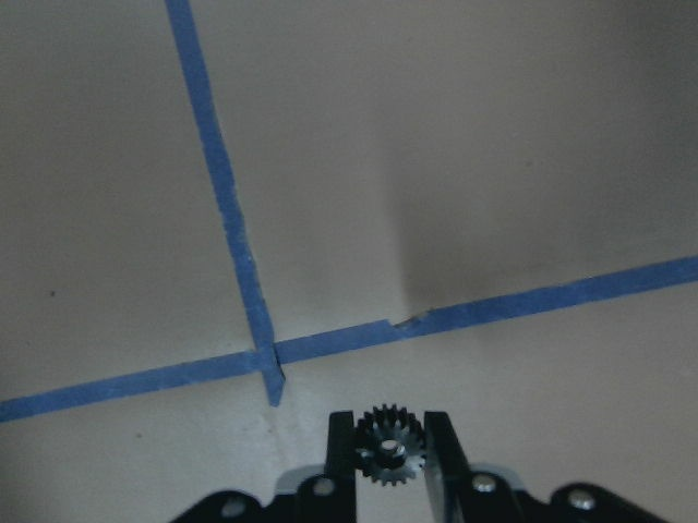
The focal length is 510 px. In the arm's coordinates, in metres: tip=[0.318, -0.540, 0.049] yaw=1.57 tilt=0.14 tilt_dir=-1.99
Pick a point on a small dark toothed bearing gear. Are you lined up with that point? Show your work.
Small dark toothed bearing gear: pixel (390, 454)
Where the gripper would land: (388, 443)
Offset right in the picture ~ 0.002 m
Offset up in the picture ~ 0.000 m
Picture right, in the arm's axes = (cos(yaw), sin(yaw)) = (cos(1.57), sin(1.57)) = (0.001, 1.000)
Picture up, in the arm's axes = (-sin(yaw), cos(yaw)) = (-1.000, 0.001)
Move = offset right * picture right + offset up * picture up = 0.002 * (0.001, 1.000) + 0.000 * (-1.000, 0.001) = (0.000, 0.002) m
Target = tip + move = (0.318, -0.540) + (0.000, 0.002) = (0.318, -0.538) m
Length of the move = sqrt(0.000**2 + 0.002**2) = 0.002 m
Lined up (within 0.02 m)? 0.002 < 0.02, so yes
